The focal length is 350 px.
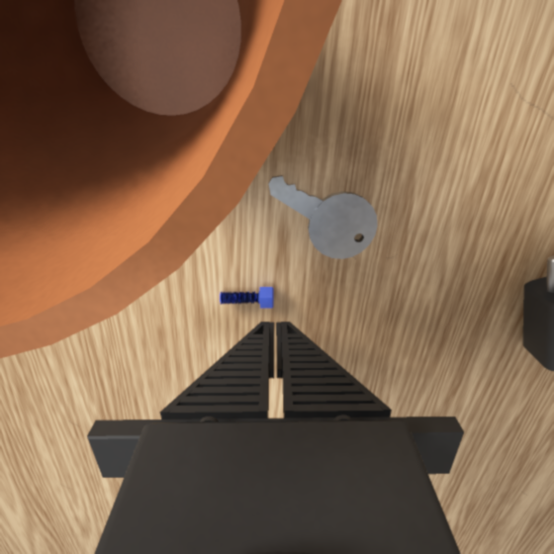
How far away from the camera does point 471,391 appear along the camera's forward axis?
0.629ft

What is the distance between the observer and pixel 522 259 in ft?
0.507

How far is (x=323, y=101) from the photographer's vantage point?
12.4cm

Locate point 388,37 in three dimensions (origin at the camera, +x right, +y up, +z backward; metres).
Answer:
(0.037, 0.079, -0.115)

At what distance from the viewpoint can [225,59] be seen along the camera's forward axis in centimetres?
11.4

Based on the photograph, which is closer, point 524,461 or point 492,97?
point 492,97

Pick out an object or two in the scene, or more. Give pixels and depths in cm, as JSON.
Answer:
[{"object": "key", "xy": [330, 218], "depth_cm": 14.0}, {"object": "bolt", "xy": [249, 297], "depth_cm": 15.4}]

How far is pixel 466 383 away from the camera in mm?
189

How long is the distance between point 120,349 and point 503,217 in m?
0.185

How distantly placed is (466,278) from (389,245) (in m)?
0.041

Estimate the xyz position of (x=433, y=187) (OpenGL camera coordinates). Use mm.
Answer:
(62, 36, -139)

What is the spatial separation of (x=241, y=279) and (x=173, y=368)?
6.4cm

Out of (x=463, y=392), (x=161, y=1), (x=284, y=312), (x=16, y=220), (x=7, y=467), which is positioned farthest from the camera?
(x=7, y=467)

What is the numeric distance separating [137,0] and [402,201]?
113 millimetres

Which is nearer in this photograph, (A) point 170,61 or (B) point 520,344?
(A) point 170,61

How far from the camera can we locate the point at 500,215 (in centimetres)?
14.5

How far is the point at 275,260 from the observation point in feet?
0.500

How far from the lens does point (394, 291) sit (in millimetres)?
161
